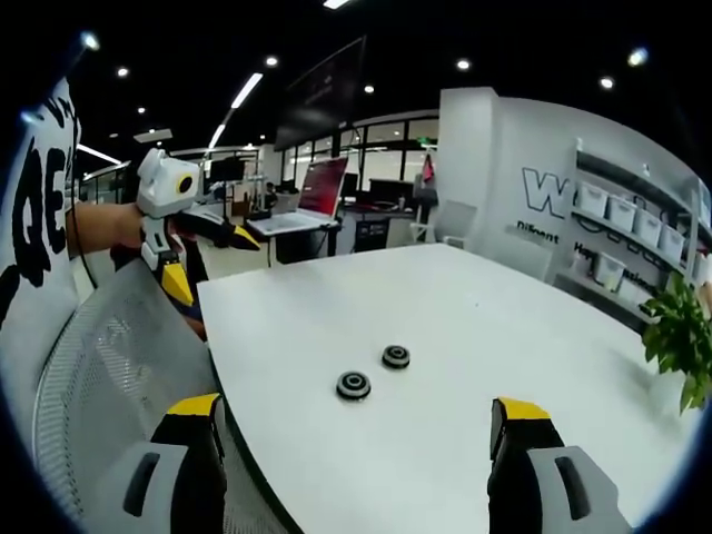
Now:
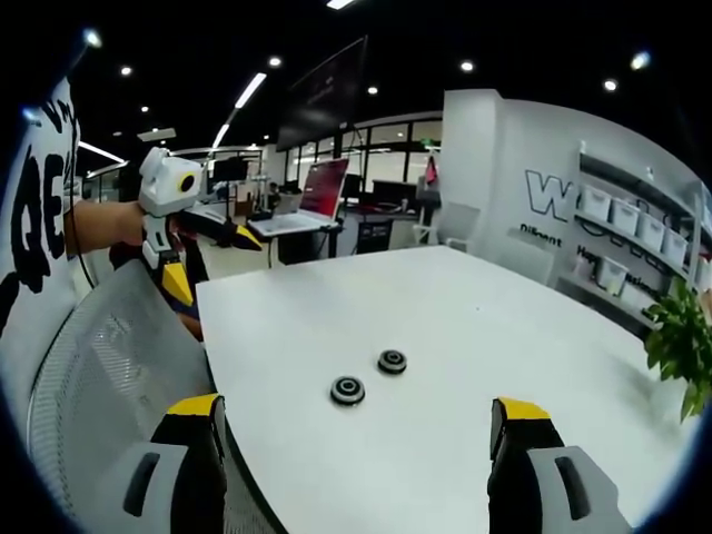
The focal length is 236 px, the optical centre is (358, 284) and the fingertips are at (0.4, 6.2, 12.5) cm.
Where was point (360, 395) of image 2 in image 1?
[366, 389]
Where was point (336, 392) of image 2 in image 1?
[342, 386]
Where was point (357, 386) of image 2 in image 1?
[363, 381]
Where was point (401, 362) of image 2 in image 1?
[404, 356]
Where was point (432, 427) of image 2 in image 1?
[436, 421]
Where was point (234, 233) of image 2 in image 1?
[232, 233]
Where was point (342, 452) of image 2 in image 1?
[348, 447]
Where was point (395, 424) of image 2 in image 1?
[400, 418]
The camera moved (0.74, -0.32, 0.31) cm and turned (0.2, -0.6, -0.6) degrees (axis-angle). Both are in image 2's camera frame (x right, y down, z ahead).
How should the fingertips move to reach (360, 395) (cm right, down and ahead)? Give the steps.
Same point in image 1: (366, 389)
Lens distortion: small
Without the rotation = (366, 389) rotated by (-0.2, 0.6, 0.6) degrees = (367, 390)
Disparity in x = 367 - 360 = 7 px, too small to triangulate
Depth by eye ~ 27.2 cm
Right of the camera ~ 0.3 cm
Down from the camera ~ 13.9 cm
Offset = (right, down, depth) - fingertips = (0.3, 13.9, 27.2) - (0.4, 6.2, 12.5) = (-0.1, 7.7, 14.7) cm
Is that point where the fingertips would close? no
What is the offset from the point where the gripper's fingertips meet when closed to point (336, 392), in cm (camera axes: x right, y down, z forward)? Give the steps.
Same point in image 1: (342, 386)
Lens distortion: small
Without the rotation = (342, 386) rotated by (-0.2, 0.6, 0.6) degrees = (343, 387)
Disparity in x = 343 - 336 = 7 px, too small to triangulate
Depth by eye ~ 26.9 cm
Right of the camera ~ -2.7 cm
Down from the camera ~ 13.3 cm
Offset = (right, down, depth) - fingertips = (-2.7, 13.3, 26.9) - (0.4, 6.2, 12.5) = (-3.1, 7.1, 14.4) cm
Is that point where the fingertips would close? no
